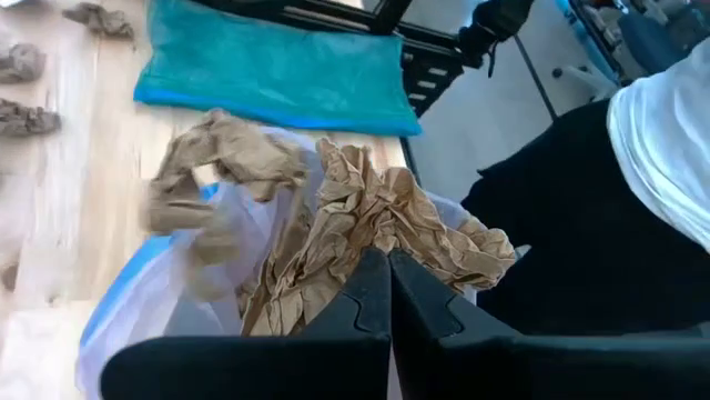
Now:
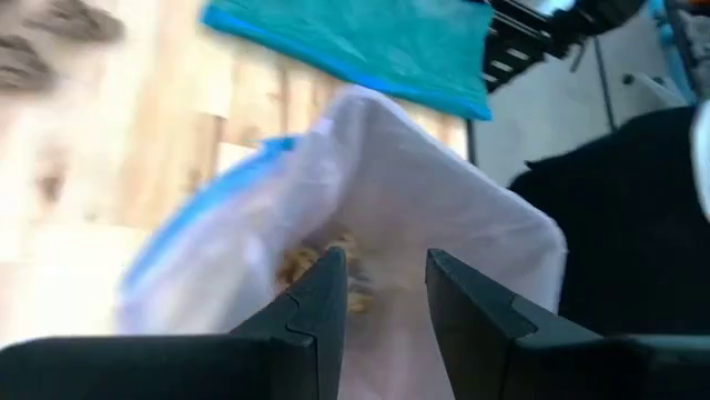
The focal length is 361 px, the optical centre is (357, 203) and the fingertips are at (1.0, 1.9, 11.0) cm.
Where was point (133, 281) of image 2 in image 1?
[87, 336]
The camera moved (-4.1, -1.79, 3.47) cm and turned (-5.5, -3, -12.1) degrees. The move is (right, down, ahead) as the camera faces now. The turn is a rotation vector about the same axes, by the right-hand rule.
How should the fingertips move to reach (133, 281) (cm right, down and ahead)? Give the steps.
Match in image 1: (87, 336)
Lens distortion: small
Corrected for the turn = (87, 336) rotated by (5.5, 3, 12.1) degrees = (104, 241)
Disparity in y = 241 − 281 = -40 px
Pixels from centre = 241 − 203 = 38 px
Depth = (focal length × move down − pixels from centre × move ahead) / disparity = (361 × (-1.79) − 38 × 3.47) / (-40) = (-646.19 − 131.86) / (-40) = -778.05 / (-40) = 19.5 cm
Right of the camera ≈ -12.3 cm
Down from the camera ≈ 4.2 cm
Offset = (right, down, depth) − fingertips = (-12.3, 4.2, 19.5) − (1.0, 1.9, 11.0) = (-13.3, 2.3, 8.5) cm
If I closed now, would that point be between the fingertips? no
